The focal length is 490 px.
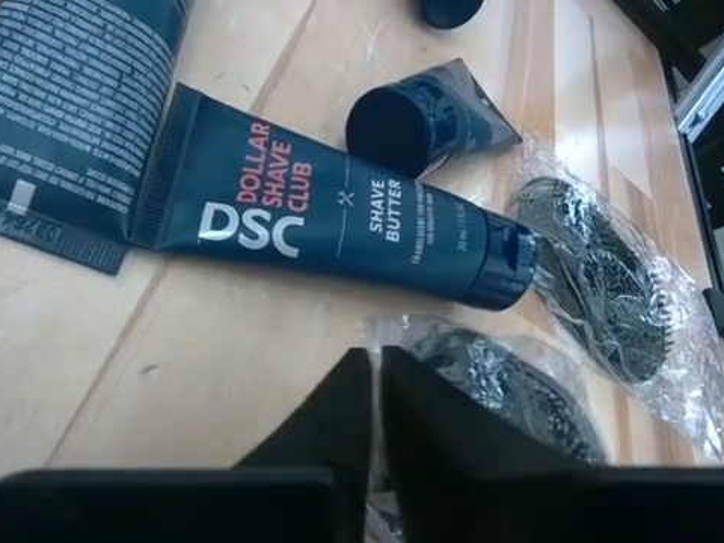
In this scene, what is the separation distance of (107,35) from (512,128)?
0.165m

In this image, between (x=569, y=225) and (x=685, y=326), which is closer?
(x=569, y=225)

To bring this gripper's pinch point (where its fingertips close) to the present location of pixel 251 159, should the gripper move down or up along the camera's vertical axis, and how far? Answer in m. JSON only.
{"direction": "up", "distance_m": 0.048}

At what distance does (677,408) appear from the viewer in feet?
0.705

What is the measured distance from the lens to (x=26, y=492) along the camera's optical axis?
33 mm

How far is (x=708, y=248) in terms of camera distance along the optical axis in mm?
319

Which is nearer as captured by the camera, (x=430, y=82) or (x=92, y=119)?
(x=92, y=119)

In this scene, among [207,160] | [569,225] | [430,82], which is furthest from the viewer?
[569,225]

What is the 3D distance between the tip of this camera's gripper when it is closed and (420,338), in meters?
0.027

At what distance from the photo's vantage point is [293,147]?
12.3 centimetres

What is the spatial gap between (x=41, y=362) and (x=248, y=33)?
0.114 metres

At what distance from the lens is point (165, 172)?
4.23 inches

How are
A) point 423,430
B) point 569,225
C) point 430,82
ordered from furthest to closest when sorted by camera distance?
point 569,225 → point 430,82 → point 423,430

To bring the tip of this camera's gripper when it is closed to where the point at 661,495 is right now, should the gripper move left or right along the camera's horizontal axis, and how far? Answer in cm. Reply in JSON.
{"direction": "right", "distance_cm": 1.8}

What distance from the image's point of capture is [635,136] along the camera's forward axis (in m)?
0.321

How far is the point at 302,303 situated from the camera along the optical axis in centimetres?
12.4

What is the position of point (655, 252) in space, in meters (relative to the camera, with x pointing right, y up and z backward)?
(0.152, 0.010, -0.261)

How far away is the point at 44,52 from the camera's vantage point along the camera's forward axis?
0.094 m

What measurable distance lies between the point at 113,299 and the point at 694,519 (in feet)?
0.321

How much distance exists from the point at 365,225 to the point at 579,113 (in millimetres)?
217

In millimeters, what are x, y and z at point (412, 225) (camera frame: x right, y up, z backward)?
(12, 12, -124)

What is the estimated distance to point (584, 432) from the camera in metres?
0.149

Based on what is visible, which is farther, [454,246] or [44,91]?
[454,246]

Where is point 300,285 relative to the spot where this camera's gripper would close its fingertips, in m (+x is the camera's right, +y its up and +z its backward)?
(-0.020, 0.017, -0.016)

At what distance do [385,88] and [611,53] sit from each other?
304 millimetres

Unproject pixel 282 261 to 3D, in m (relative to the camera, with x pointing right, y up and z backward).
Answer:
(-0.019, 0.002, -0.113)

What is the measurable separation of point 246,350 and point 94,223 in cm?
4.2
